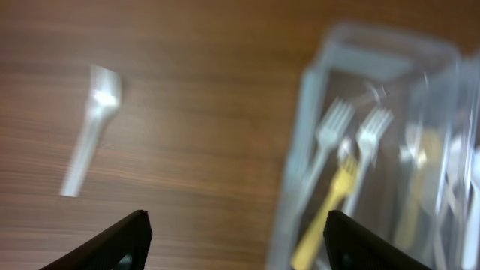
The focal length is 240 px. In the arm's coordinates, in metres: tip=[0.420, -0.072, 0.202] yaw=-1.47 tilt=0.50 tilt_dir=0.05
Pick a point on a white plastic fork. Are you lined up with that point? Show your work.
White plastic fork: pixel (332, 126)
Going straight down, the gripper lands at: (234, 169)
Offset right in the image ≈ 0.124 m
Offset up in the image ≈ 0.057 m
Image right, in the arm's axes = (cos(yaw), sin(yaw)) = (cos(-1.47), sin(-1.47)) = (0.101, -0.995)
Image up, in the arm's axes = (-sin(yaw), cos(yaw)) = (0.995, 0.101)
Move = offset right × image right + offset up × image up = 0.124 × (0.101, -0.995) + 0.057 × (0.995, 0.101) = (0.069, -0.118) m
New position = tip + move = (0.420, -0.072) + (0.069, -0.118) = (0.489, -0.190) m
Length of the move = √(0.069² + (-0.118)²) = 0.137 m
Lined up (within 0.02 m)? 0.137 ≥ 0.02, so no
